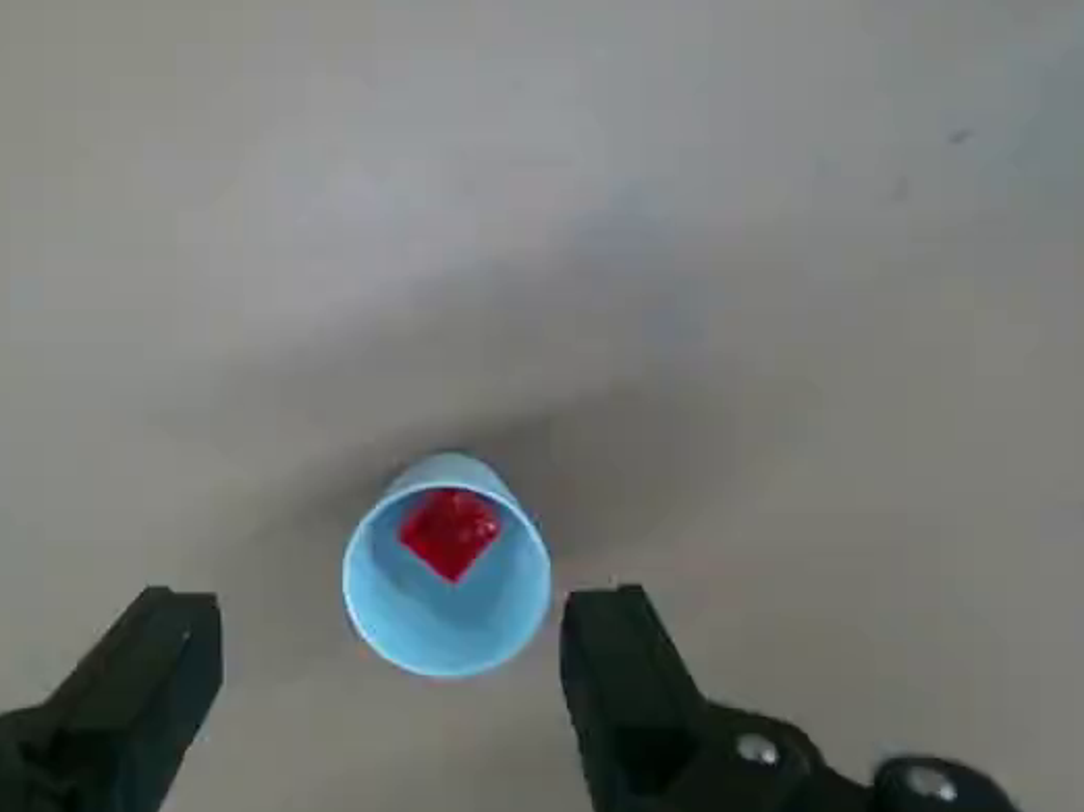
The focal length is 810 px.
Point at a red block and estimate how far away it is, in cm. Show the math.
Position in the image: (449, 530)
Endpoints: (421, 502), (481, 553)
Size in pixels = sqrt((481 - 421)^2 + (553 - 502)^2) = 79 px
True size ≈ 3.2 cm
Depth = focal length * true size / size in pixels = 810 * 3.2 / 79 = 32.8 cm
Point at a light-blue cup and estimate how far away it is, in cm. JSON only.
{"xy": [439, 628], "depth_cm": 32.5}
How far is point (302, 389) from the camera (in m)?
0.374
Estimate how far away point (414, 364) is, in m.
0.372
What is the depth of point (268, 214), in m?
0.363
